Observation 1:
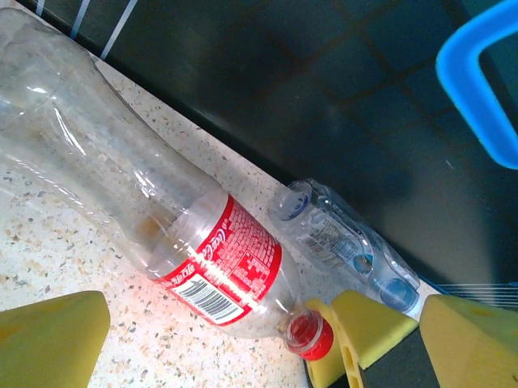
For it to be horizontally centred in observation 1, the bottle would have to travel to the right.
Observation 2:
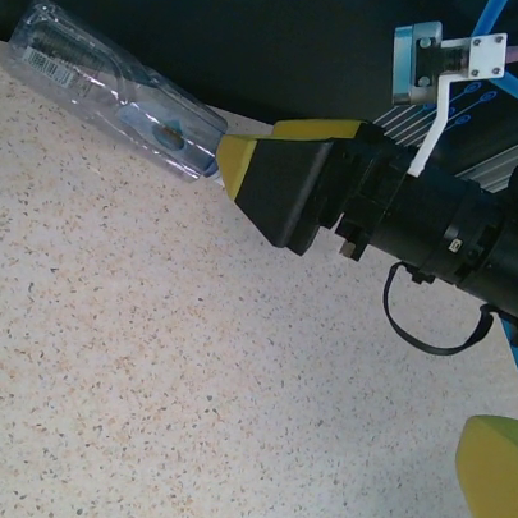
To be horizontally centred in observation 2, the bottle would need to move right.
